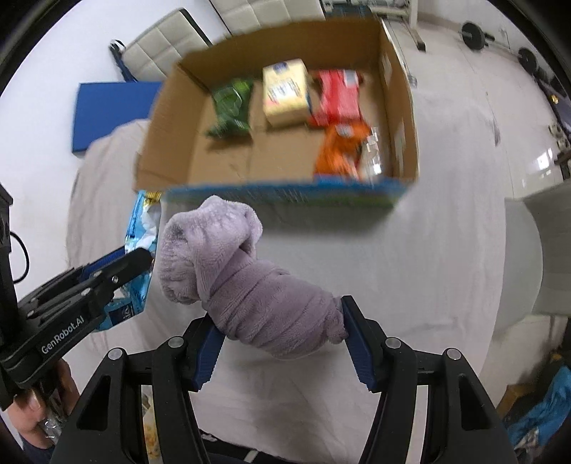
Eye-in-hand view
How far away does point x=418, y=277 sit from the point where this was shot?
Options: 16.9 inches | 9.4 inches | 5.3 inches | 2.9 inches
9.4 inches
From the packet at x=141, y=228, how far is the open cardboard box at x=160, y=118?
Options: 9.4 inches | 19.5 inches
9.4 inches
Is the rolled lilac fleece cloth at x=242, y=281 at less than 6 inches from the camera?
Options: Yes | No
Yes
